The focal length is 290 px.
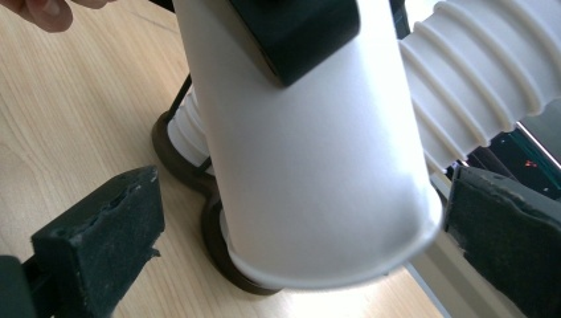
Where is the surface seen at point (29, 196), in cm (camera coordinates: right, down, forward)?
(-14.2, 2.2, 16.2)

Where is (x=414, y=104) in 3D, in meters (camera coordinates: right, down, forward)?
(0.073, -0.030, 0.156)

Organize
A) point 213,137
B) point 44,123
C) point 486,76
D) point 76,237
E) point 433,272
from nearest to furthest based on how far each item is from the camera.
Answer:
point 76,237 → point 213,137 → point 486,76 → point 44,123 → point 433,272

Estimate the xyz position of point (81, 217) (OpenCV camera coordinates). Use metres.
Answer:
(-0.044, 0.013, 0.063)

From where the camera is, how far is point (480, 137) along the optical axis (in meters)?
0.16

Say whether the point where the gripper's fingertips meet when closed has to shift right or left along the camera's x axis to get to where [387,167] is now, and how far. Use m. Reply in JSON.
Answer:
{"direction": "right", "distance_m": 0.019}

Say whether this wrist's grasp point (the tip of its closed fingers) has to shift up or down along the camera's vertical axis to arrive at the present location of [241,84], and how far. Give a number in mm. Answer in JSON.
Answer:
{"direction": "up", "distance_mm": 24}

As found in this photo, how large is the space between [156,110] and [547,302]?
1.024 ft

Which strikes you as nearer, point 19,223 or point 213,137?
point 213,137

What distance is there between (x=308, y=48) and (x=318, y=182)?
0.03 meters

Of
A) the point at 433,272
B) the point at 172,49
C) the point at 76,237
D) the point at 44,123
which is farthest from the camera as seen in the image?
the point at 433,272

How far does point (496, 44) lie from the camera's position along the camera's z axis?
13.6cm

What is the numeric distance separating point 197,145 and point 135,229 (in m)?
0.18

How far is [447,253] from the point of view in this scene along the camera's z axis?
145.4cm

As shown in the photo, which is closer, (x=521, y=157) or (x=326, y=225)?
(x=326, y=225)

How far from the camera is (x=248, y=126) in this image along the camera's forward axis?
70 mm

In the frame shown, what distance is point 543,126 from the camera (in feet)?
9.13

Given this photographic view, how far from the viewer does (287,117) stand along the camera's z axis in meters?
0.07

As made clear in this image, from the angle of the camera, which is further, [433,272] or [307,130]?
[433,272]

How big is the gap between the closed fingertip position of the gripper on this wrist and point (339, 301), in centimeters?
24.5

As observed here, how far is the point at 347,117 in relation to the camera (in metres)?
0.07

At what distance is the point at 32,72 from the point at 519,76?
31.9 centimetres

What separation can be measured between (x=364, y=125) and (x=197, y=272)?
0.18 meters

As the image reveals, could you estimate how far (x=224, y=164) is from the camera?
0.08 m

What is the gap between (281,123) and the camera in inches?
2.64

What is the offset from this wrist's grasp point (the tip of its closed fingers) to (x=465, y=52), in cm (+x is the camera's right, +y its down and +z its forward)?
(8.4, -6.0, 3.1)

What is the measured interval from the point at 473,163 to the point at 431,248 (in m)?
0.58
